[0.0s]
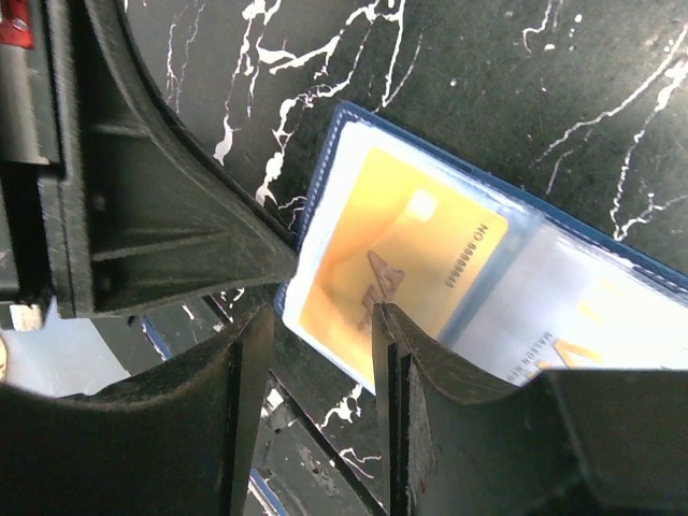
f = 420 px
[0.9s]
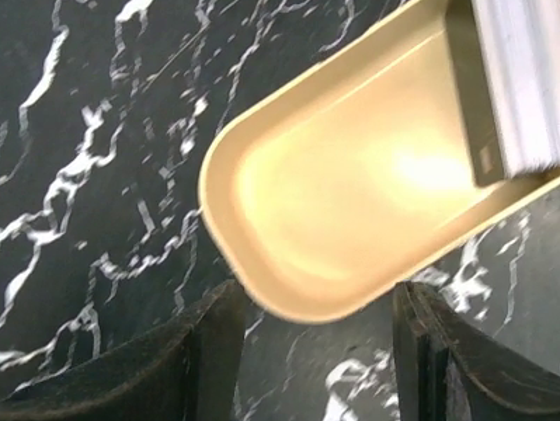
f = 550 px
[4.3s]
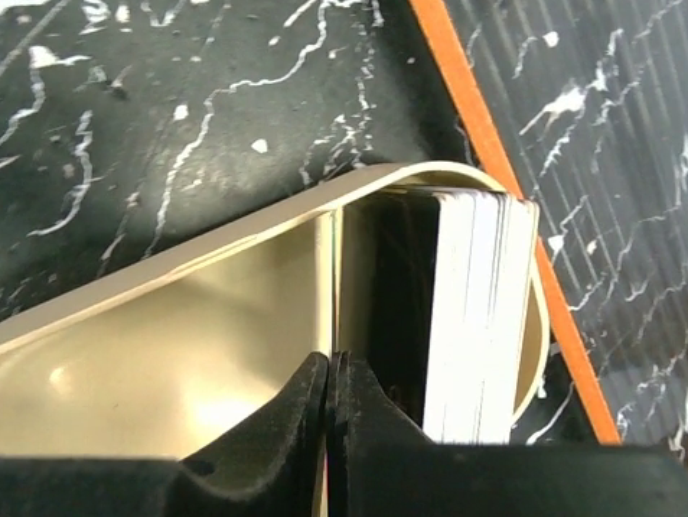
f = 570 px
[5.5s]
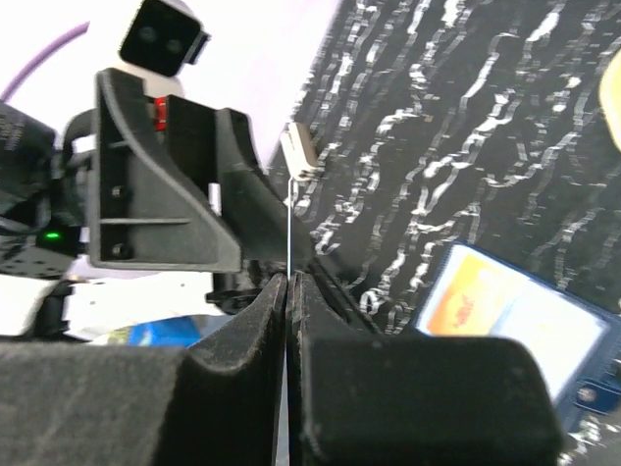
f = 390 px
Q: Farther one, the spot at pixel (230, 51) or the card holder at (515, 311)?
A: The spot at pixel (230, 51)
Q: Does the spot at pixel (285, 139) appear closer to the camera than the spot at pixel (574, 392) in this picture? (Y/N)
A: N
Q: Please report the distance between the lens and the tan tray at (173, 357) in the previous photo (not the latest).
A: 190 mm
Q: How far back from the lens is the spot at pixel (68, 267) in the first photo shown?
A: 127 mm
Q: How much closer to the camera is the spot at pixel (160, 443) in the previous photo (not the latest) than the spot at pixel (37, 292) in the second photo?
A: 136 mm
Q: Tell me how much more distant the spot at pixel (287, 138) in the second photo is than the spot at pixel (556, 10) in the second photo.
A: 78 mm
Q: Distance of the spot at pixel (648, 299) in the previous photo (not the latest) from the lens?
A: 271 mm
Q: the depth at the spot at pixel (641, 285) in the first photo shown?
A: 116 mm
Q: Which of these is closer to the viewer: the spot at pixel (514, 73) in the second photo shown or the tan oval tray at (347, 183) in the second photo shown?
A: The spot at pixel (514, 73) in the second photo shown
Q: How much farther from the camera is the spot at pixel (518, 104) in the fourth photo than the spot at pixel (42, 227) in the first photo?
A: 236 mm
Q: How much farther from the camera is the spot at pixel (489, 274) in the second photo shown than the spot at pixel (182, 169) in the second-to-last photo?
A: 83 mm
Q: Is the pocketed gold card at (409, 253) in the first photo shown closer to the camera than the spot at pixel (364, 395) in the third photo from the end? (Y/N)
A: Y
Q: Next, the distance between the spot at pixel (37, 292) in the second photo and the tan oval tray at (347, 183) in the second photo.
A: 187 mm
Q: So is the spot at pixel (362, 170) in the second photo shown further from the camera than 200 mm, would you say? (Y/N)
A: Y
